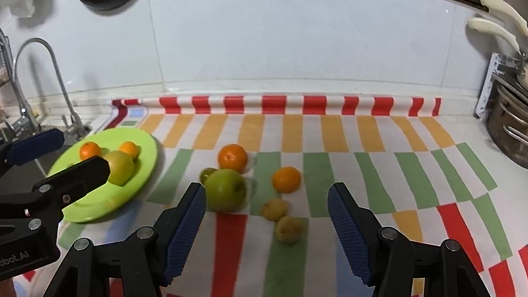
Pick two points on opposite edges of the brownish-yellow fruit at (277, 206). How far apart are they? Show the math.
True size ≈ 2.9 cm
Edges: (264, 217), (286, 201)
Size in the image = √((286 − 264)² + (217 − 201)²) = 27 px
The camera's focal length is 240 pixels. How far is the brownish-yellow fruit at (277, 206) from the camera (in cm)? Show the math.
Depth = focal length × true size ÷ size in the image = 240 × 2.9 ÷ 27 = 25.8 cm
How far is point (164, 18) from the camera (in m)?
0.38
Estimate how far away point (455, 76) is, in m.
0.39
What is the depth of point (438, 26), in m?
0.34
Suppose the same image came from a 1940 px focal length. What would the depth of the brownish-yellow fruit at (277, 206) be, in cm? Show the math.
Depth = focal length × true size ÷ size in the image = 1940 × 2.9 ÷ 27 = 208.4 cm
